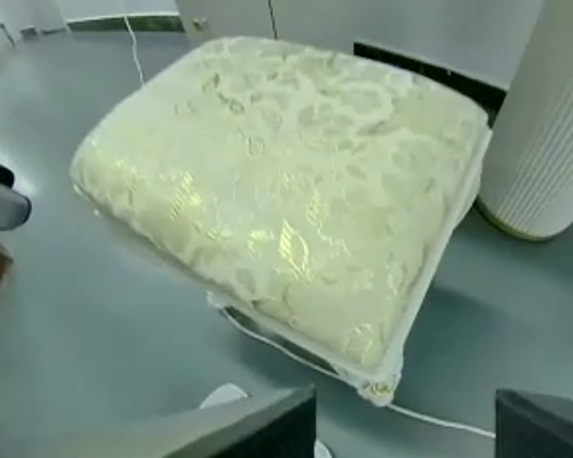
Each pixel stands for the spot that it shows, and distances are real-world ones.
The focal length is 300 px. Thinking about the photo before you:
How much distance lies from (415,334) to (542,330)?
0.919ft

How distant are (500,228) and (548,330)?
0.864ft

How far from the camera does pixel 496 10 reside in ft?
1.864

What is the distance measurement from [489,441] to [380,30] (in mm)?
1119

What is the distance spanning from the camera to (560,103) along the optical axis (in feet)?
0.995

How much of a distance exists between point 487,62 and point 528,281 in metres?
0.653

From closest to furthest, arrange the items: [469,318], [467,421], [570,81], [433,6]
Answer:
[570,81] < [467,421] < [469,318] < [433,6]

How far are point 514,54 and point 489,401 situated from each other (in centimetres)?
90.6

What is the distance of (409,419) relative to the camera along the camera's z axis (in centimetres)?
44.3

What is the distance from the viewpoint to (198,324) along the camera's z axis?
64.9cm

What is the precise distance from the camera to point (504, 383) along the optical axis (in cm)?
41.5

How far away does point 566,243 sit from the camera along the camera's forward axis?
1.663ft

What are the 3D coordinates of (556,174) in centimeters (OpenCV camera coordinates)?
(46.2, -10.7, 37.7)

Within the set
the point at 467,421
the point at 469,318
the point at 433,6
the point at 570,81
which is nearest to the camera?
the point at 570,81

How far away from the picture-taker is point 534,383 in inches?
15.54

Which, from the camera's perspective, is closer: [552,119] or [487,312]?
[552,119]

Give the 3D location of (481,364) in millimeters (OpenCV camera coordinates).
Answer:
(352, 265, 449)

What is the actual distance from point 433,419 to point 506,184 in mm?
491

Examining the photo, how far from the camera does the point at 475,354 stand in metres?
0.462

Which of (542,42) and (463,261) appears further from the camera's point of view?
(463,261)

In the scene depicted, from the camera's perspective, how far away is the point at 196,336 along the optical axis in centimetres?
63.7

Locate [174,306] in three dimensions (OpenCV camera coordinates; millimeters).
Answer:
(-254, 169, 685)
